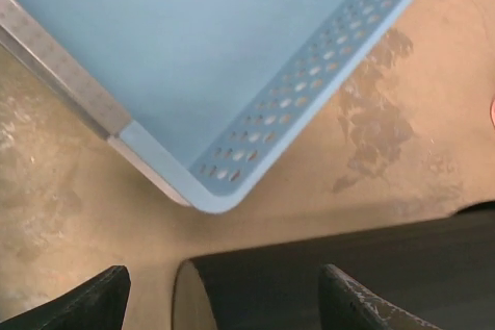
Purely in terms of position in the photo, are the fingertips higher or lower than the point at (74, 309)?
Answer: higher
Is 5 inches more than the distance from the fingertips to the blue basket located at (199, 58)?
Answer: no
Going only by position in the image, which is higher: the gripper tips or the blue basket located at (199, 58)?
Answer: the blue basket located at (199, 58)
